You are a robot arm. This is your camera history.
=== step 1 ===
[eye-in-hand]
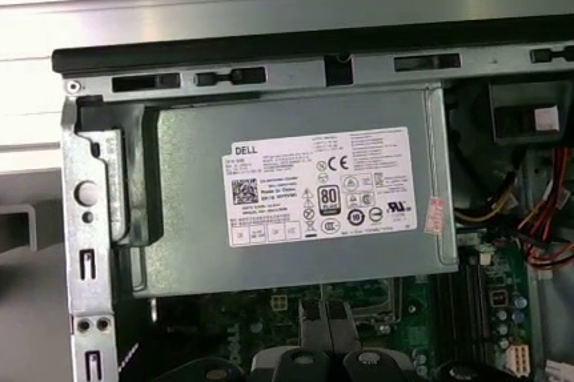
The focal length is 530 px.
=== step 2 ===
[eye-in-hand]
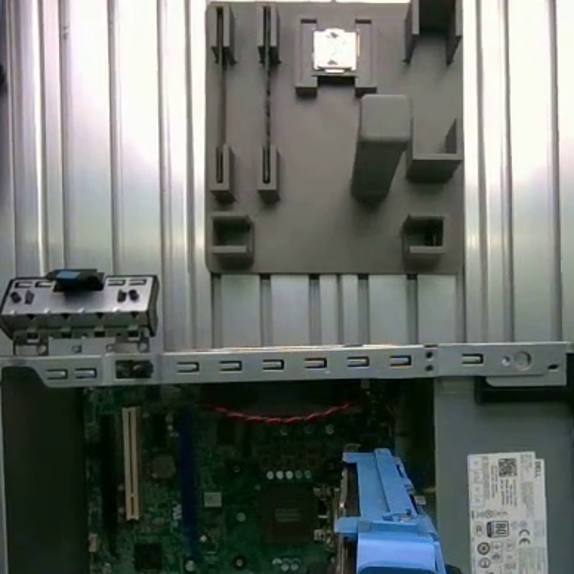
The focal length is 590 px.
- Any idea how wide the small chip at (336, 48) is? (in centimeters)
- 3.3 centimeters
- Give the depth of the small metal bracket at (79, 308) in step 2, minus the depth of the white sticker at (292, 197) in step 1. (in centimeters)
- 12.2 centimeters
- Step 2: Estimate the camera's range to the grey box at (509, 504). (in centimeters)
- 32.0 centimeters
